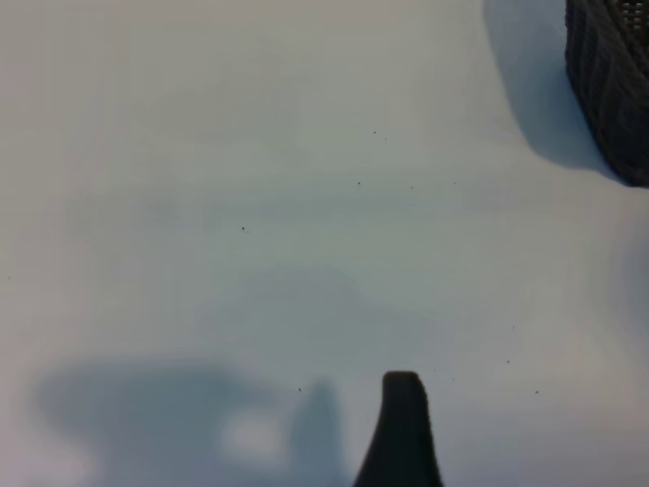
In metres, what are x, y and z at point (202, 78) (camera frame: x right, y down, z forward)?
(-0.076, -0.090, 0.311)

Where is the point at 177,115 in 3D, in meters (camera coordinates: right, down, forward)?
(-0.086, -0.064, 0.294)

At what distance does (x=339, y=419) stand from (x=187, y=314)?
0.259 ft

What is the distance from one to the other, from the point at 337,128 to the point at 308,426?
0.16 metres

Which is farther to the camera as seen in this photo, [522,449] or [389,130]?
[389,130]

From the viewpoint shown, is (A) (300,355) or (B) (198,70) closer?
(A) (300,355)

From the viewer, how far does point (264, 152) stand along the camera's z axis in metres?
0.28

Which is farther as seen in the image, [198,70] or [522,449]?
[198,70]

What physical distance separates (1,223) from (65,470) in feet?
0.41

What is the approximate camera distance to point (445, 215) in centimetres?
25.8

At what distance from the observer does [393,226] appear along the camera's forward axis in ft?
0.83

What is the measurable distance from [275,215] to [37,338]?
115mm

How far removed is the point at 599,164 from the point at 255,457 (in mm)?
222

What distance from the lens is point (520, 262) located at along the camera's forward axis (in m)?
0.24

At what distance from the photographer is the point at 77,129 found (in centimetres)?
28.7

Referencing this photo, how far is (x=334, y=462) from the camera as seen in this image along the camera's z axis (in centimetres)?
19.7

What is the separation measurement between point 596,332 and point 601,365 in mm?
15

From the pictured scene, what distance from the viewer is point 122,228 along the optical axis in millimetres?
252

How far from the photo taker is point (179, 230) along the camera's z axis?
9.90 inches

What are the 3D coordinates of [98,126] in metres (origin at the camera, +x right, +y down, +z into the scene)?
(-0.127, -0.057, 0.288)

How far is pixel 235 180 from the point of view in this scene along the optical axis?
0.883 ft
